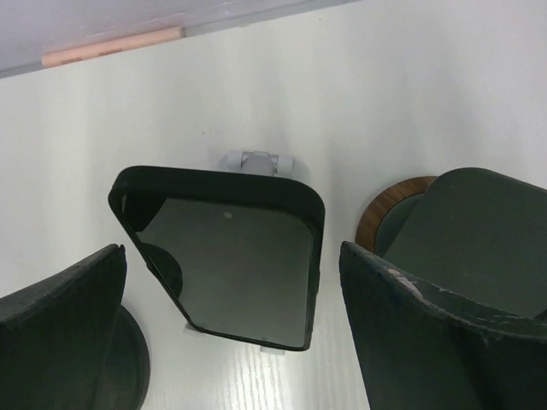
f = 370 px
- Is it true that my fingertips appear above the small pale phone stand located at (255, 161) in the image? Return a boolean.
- False.
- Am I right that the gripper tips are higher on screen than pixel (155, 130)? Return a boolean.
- False.
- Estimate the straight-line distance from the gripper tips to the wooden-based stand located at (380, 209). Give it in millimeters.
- approx 133 mm
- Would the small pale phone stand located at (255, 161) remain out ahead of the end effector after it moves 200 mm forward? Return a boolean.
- false
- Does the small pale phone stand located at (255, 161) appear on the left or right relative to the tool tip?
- Right.
